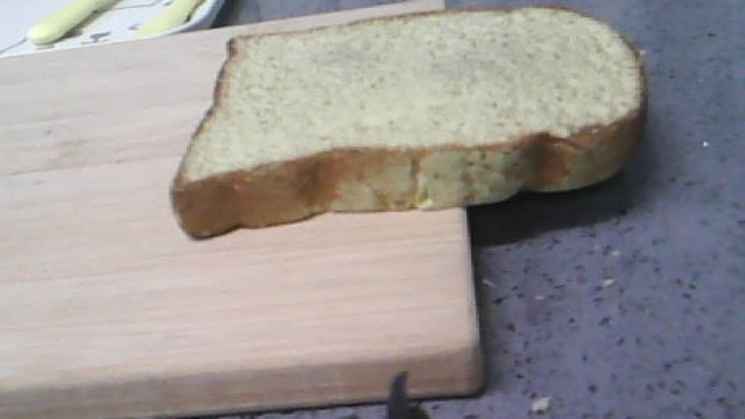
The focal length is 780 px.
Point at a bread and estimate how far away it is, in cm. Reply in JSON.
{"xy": [413, 102], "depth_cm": 24.3}
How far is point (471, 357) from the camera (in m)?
0.181
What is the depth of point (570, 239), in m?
0.231
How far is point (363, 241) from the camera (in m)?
0.217
